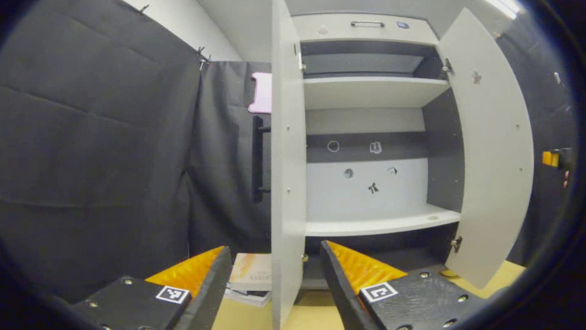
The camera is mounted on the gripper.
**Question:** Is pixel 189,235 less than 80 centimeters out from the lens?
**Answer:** No.

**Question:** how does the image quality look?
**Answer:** it's a bit soft, with fisheye distortion and dark rounded corners.

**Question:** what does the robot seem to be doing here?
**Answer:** it seems to be opening or reaching toward a cupboard, though the exact task isn't clear.

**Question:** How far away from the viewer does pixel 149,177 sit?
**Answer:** 76.0 centimeters.

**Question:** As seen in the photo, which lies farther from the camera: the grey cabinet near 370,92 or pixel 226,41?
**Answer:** Pixel 226,41.

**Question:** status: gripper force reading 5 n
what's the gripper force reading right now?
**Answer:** the gripper force reading is 5 n.

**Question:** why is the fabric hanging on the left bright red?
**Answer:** it isn't red, the fabric hanging on the left is black or dark grey.

